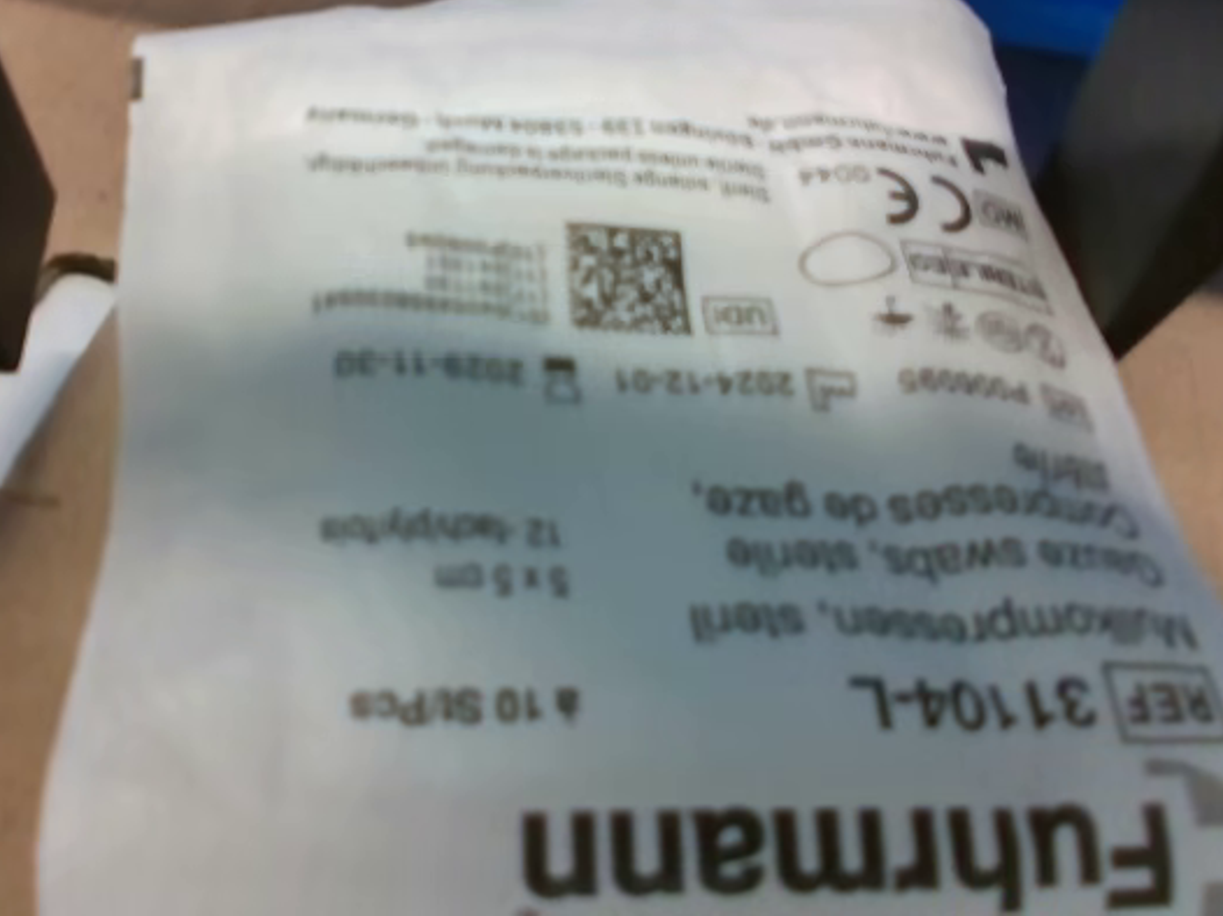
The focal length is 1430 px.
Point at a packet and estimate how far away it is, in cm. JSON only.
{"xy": [628, 498], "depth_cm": 9.0}
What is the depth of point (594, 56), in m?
0.11
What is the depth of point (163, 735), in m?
0.08
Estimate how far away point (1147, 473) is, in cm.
10.1
